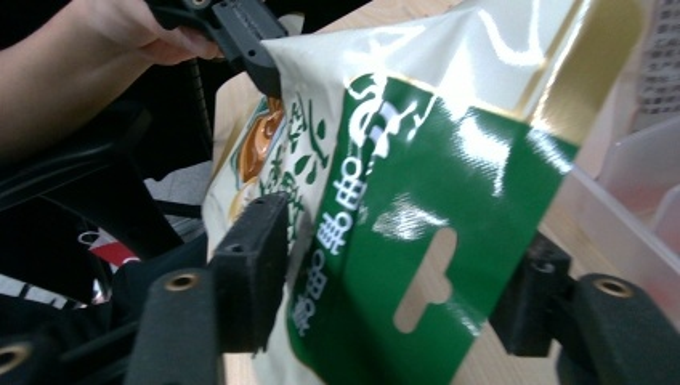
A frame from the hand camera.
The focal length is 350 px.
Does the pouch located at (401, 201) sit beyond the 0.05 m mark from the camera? Yes.
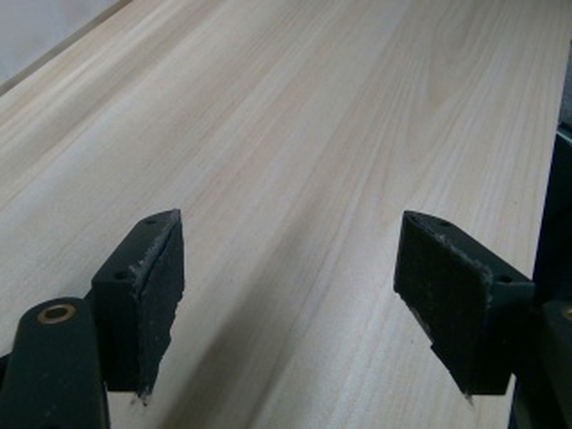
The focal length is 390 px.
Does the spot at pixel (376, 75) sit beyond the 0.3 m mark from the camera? No.
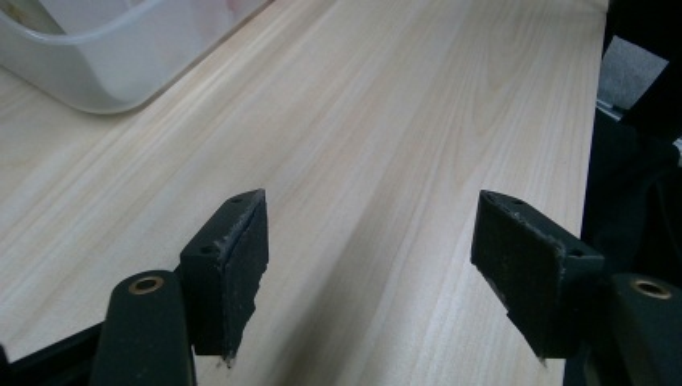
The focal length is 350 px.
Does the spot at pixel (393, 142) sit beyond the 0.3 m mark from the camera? No.
